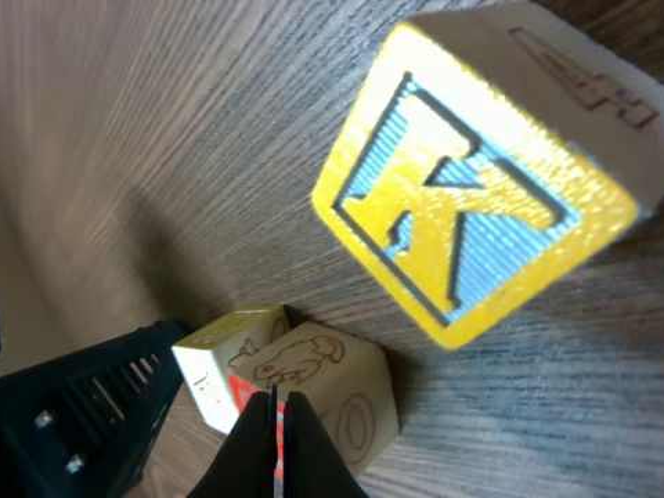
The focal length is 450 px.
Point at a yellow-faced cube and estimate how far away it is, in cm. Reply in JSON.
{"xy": [515, 144], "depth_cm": 4.2}
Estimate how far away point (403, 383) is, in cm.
11.3
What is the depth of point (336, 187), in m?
0.062
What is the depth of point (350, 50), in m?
0.088
